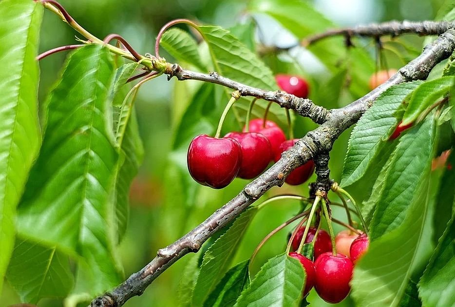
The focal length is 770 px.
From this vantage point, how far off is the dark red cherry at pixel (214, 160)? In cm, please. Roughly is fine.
The camera is 34cm from the dark red cherry at pixel (214, 160).
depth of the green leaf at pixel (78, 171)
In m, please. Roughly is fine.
0.32m, roughly.
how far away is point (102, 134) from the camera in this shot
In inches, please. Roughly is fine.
Roughly 13in.
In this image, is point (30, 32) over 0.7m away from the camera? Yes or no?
No.
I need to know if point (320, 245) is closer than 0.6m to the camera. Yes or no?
Yes.
